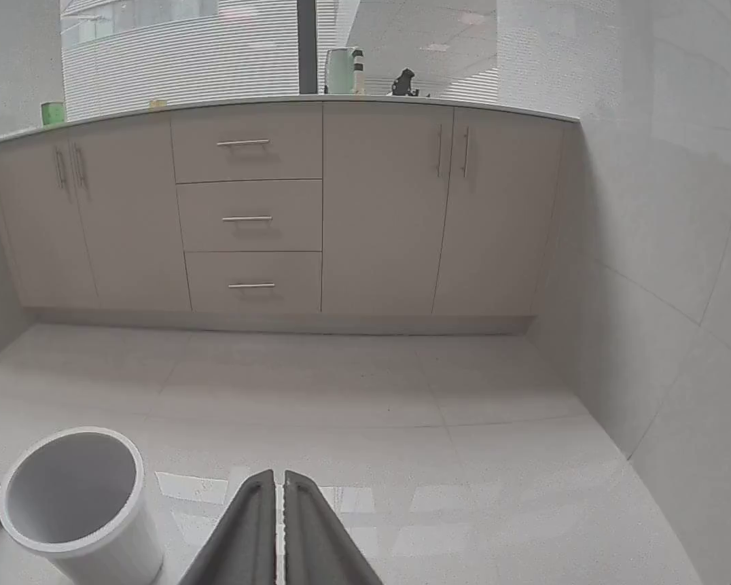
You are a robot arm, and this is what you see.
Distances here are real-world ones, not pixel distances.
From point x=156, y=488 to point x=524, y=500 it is 80.2 centimeters.
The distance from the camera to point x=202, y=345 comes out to 112.4 centimeters.
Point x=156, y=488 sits 60.0 centimeters from the camera.
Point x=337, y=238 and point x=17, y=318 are 132.0 centimeters apart.
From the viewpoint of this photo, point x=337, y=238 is 106.8 centimeters away.
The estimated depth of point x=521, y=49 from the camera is 121.6 centimeters.
